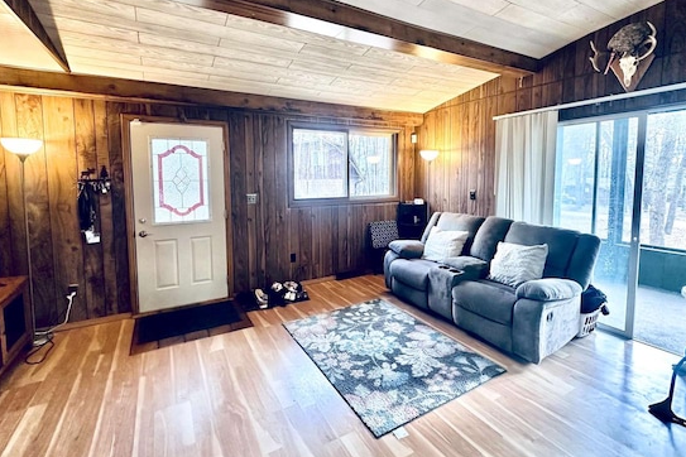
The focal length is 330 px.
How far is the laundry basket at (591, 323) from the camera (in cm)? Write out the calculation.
Endpoints: (598, 309), (582, 337)
Physical span ≈ 28.9 cm
Span in the image = sqrt((598 - 582)^2 + (337 - 309)^2) = 32 px
Distance from the camera = focal length * physical span / span in the image = 330 * 28.9 / 32 = 298.0 cm
